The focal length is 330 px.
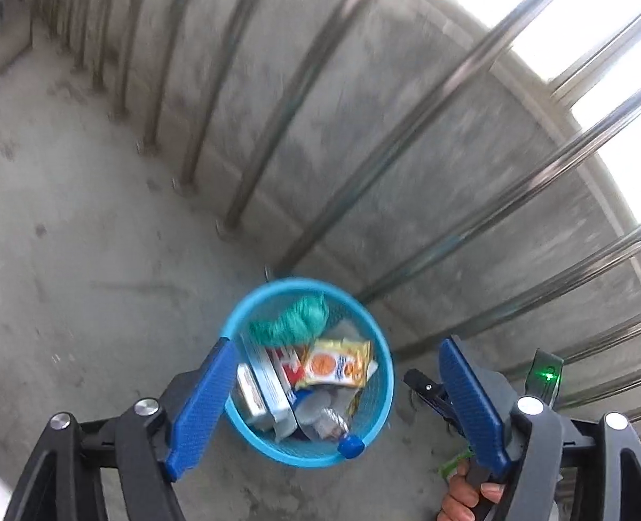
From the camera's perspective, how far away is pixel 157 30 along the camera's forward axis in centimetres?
51.8

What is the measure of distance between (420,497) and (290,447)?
17.32 inches

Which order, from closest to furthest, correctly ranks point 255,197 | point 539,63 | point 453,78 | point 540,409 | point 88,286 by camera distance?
point 540,409 < point 453,78 < point 539,63 < point 88,286 < point 255,197

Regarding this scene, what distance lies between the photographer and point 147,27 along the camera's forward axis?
1.706ft

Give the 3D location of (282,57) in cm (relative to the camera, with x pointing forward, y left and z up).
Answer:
(48.5, 7.0, 34.8)

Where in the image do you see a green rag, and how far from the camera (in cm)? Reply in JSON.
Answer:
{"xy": [297, 320], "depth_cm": 43.0}

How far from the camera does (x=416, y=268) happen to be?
1.584 ft

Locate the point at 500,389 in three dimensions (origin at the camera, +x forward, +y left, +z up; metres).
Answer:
(0.078, -0.051, -0.037)

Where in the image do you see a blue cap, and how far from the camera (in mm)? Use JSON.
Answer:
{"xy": [351, 446], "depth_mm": 369}

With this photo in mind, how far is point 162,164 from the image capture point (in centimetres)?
68.7

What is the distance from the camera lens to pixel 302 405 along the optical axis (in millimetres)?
438

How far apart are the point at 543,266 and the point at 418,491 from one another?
22.57 inches

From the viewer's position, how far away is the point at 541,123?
1.195 feet

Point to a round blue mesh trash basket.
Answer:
(382,400)

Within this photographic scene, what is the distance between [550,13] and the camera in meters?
0.27

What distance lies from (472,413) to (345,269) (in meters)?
0.68

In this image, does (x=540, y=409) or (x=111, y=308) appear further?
(x=111, y=308)

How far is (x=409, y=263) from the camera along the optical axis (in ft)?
1.60

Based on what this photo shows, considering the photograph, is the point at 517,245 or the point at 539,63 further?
the point at 517,245

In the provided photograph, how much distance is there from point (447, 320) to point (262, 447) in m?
0.52

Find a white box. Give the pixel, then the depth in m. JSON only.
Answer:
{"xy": [266, 392], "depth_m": 0.429}

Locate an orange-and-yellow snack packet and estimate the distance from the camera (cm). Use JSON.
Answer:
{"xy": [335, 364], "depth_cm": 44.6}
